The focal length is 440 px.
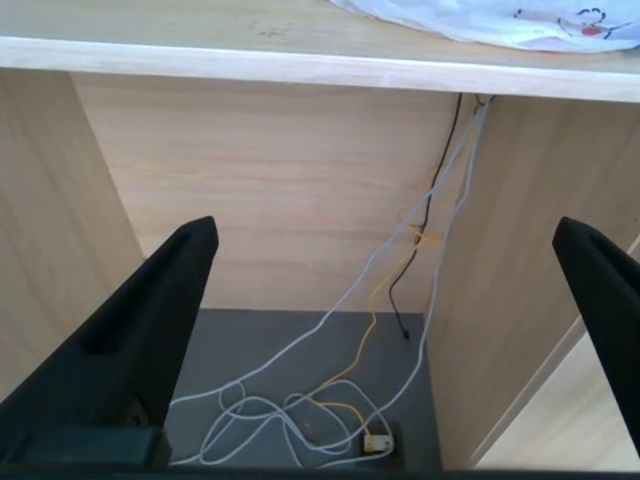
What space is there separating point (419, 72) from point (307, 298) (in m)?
0.97

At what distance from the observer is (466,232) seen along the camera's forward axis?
2.784 ft

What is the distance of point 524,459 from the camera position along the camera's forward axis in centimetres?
75.6

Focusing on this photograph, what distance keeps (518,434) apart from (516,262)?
0.28 metres

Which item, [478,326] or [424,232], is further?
[424,232]

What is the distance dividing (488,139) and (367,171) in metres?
0.25

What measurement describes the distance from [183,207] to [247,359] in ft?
1.38

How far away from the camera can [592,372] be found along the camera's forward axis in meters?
0.52

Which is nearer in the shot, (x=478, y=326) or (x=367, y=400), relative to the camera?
(x=478, y=326)

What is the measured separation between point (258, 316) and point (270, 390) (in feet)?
0.68

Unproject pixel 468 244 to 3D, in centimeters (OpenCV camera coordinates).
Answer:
(29.4, 1.1, 83.8)

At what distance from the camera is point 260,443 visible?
100.7 cm

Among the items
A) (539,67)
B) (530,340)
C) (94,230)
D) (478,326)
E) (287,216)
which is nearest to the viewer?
(539,67)

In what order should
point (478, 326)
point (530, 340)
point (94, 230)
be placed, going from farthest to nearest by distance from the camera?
point (94, 230) → point (478, 326) → point (530, 340)

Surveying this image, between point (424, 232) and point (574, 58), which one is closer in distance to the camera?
point (574, 58)

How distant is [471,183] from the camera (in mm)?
825

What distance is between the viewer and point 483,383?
741 millimetres

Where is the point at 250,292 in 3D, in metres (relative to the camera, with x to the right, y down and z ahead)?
(-0.181, 0.143, 1.179)

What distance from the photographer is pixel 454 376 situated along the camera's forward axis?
2.967 feet

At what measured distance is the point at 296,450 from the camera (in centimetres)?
99.5

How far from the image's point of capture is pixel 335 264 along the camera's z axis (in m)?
1.09

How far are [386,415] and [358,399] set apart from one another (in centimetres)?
7.7

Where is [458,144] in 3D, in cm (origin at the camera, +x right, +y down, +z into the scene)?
(26.2, -17.8, 81.0)
